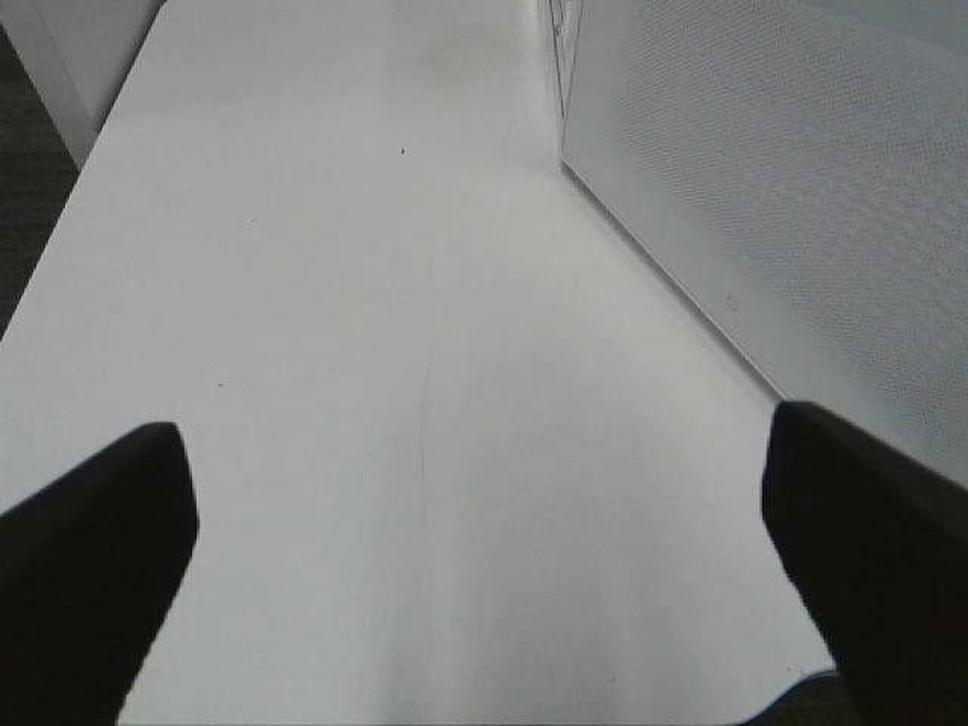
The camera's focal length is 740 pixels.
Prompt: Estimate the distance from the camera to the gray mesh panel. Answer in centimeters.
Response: 34.5 cm

